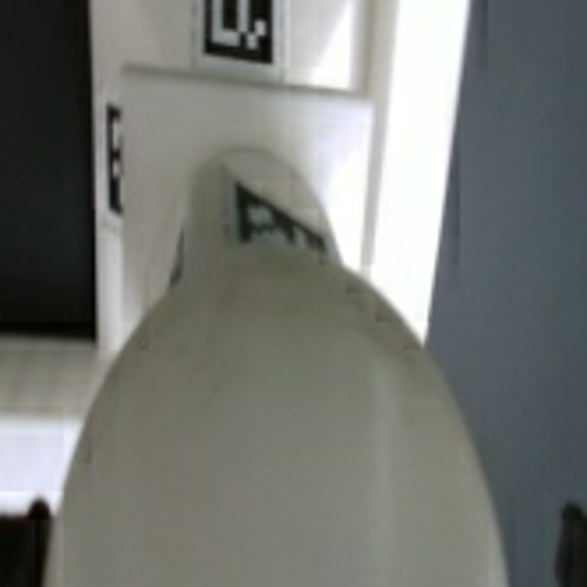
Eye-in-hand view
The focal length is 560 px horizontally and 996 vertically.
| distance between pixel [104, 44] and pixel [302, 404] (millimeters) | 126 |
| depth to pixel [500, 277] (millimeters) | 219 |
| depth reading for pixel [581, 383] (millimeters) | 237 |
